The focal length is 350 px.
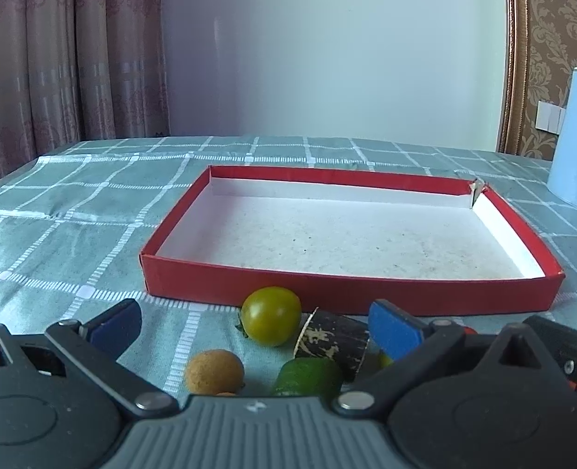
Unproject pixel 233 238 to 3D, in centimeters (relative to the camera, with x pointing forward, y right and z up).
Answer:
(30.0, -4.8, -0.3)

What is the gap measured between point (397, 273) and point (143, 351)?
194mm

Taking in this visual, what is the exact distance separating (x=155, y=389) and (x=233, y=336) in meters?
0.142

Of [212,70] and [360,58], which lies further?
[212,70]

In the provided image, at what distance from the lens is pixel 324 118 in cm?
114.8

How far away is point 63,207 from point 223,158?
0.240 m

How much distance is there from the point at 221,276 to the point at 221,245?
0.084 meters

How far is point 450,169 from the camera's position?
519 millimetres

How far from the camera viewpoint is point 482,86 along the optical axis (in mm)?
947

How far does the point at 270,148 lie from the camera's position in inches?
22.40

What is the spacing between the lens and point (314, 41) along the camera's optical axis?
3.386 ft

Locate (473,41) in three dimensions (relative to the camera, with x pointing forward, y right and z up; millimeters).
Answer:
(888, 626, 617)

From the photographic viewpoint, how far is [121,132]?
43.20 inches

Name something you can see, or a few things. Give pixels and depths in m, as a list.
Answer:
- tan round fruit (214, 372): 0.151 m
- green fruit (307, 377): 0.145 m
- green tomato (271, 316): 0.185 m
- red tray (358, 293): 0.209 m

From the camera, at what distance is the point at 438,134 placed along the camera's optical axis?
1.073 m

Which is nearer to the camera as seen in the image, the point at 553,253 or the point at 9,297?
the point at 9,297

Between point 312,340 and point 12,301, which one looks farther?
point 12,301

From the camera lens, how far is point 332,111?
3.708ft
